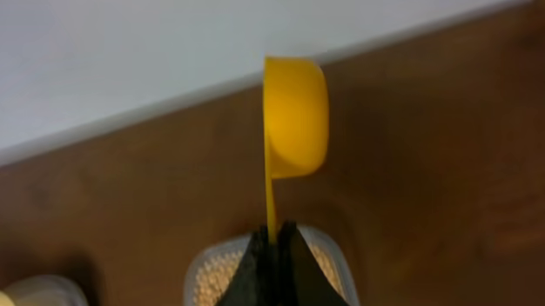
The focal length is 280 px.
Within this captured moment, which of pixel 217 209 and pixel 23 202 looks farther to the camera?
pixel 23 202

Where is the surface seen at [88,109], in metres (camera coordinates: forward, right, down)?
(0.477, -0.316, -0.074)

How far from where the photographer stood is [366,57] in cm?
47.2

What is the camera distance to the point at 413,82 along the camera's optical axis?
1.418ft

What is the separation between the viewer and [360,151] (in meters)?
0.39

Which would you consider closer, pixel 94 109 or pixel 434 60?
pixel 434 60

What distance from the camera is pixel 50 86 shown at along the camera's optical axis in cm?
42.3

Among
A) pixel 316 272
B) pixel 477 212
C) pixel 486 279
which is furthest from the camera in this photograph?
pixel 477 212

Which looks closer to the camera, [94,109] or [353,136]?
[353,136]

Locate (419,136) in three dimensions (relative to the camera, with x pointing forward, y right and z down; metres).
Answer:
(0.387, 0.201, -0.022)

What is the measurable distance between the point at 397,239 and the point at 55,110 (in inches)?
21.77

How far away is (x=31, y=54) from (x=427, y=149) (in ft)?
1.80

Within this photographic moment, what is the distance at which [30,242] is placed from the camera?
426 millimetres

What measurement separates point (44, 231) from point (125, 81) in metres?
0.27

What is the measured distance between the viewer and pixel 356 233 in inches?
13.50

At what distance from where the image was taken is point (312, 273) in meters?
0.07

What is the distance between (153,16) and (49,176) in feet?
1.11

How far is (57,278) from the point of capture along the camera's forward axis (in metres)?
0.39

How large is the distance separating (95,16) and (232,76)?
0.695ft

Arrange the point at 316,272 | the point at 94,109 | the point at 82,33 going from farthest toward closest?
the point at 94,109, the point at 82,33, the point at 316,272

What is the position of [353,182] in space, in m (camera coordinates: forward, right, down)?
(0.374, 0.106, 0.039)

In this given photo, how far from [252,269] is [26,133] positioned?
0.60m

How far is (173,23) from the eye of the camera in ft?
1.27
